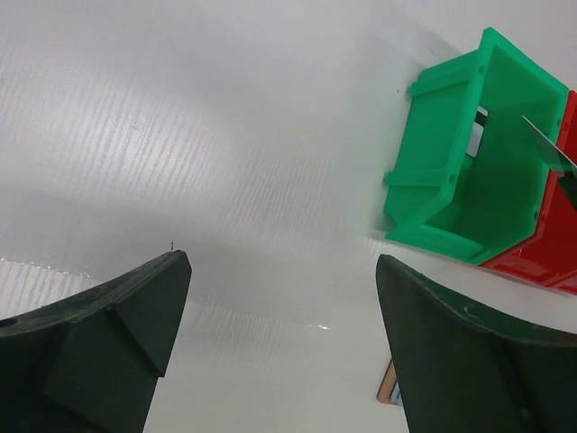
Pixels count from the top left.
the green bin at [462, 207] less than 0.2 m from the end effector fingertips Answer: Nope.
